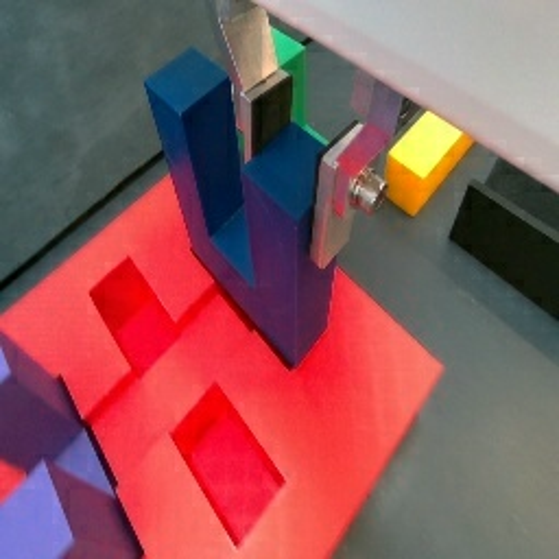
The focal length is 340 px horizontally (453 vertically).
Q: how far away is the surface at (315,402) from the camera in this shot
A: 7.6 inches
Q: What distance is there between the surface at (53,335) and the surface at (507,267)?
A: 13.4 inches
Q: the surface at (274,99) vs the surface at (182,68), which is further away
A: The surface at (182,68)
